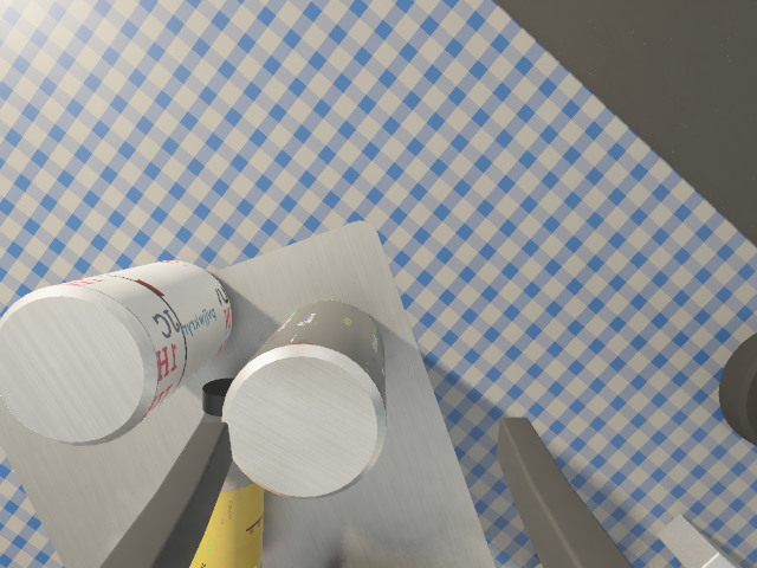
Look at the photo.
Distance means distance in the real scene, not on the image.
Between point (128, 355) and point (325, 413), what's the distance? 9 cm
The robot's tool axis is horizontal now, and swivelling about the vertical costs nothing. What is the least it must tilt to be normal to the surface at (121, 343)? 90 degrees
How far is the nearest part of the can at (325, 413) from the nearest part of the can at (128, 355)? 3 cm
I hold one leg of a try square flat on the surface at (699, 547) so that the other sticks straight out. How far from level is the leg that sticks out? 0 degrees
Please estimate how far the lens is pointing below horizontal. 81 degrees
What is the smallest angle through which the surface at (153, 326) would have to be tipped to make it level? 90 degrees
